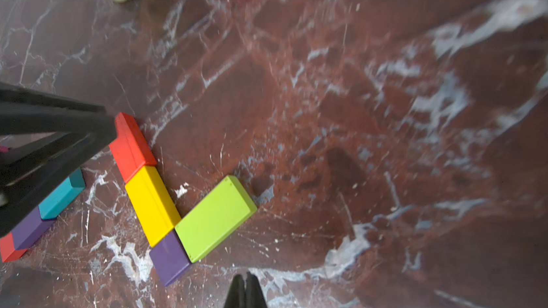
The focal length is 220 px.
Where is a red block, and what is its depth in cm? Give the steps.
Location: (131, 152)
Edge pixels: (112, 153), (144, 137)
Size in the image = √((144 − 112)² + (153 − 137)²) = 36 px
Real size ≈ 3.4 cm
Depth = focal length × real size / size in the image = 220 × 3.4 / 36 = 20.8 cm
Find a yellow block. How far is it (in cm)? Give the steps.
Location: (155, 210)
Edge pixels: (137, 171), (166, 234)
Size in the image = √((166 − 137)² + (234 − 171)²) = 69 px
Real size ≈ 5.8 cm
Depth = focal length × real size / size in the image = 220 × 5.8 / 69 = 18.5 cm
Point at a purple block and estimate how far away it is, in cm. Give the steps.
Location: (168, 256)
Edge pixels: (160, 241), (178, 277)
Size in the image = √((178 − 160)² + (277 − 241)²) = 40 px
Real size ≈ 3.0 cm
Depth = focal length × real size / size in the image = 220 × 3.0 / 40 = 16.5 cm
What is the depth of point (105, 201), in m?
0.230
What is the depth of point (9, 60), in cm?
35.1
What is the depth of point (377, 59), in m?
0.144
